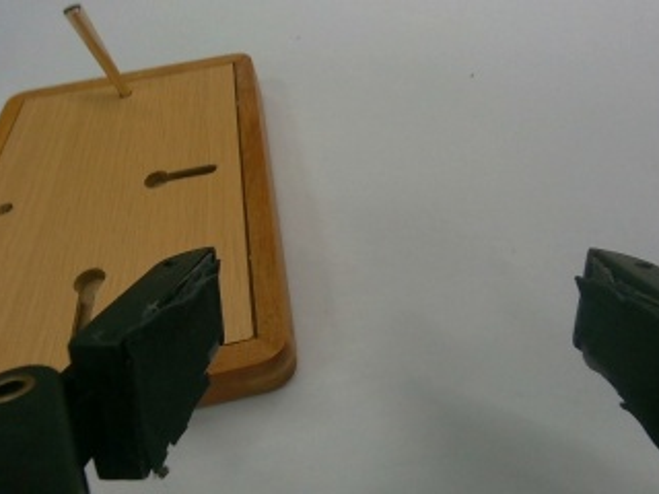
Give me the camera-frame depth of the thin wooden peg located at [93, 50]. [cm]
approximately 20.3 cm
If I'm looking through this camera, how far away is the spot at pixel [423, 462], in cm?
approximately 12.4 cm
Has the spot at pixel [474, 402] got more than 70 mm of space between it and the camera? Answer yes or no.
yes
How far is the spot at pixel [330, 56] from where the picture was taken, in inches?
approximately 10.2 in
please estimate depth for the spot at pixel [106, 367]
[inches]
approximately 2.5 in
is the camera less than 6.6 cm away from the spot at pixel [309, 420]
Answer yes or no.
no
